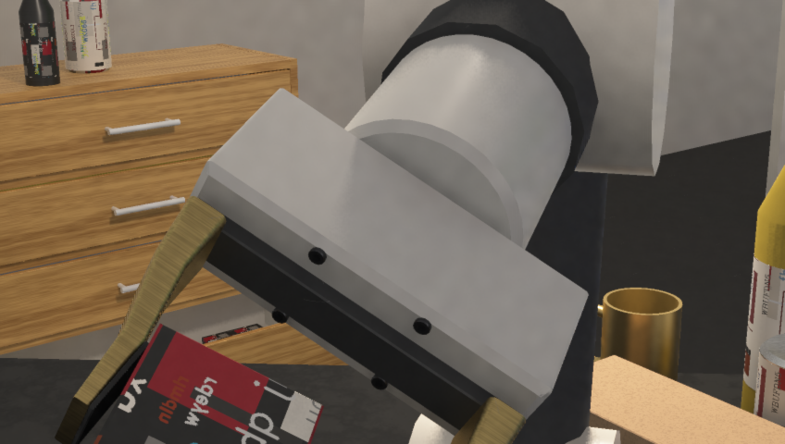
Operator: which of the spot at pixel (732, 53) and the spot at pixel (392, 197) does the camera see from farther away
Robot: spot at pixel (732, 53)
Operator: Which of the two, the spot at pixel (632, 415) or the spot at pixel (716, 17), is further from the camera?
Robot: spot at pixel (716, 17)
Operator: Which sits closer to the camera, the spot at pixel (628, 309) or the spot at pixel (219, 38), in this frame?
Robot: spot at pixel (628, 309)
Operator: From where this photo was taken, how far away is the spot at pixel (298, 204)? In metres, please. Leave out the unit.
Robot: 0.309
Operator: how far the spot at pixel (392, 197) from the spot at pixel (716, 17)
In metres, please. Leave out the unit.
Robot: 4.710
